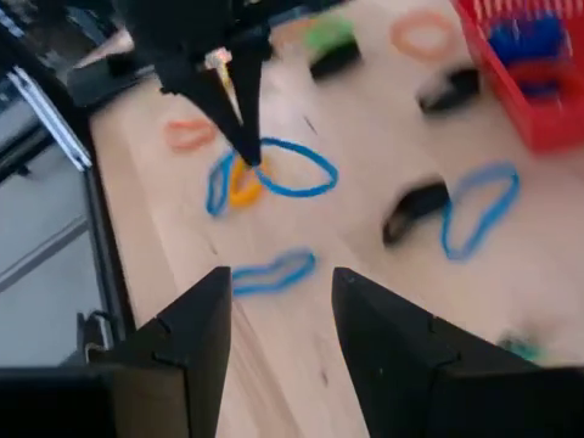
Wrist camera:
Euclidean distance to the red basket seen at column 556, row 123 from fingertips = 23 centimetres
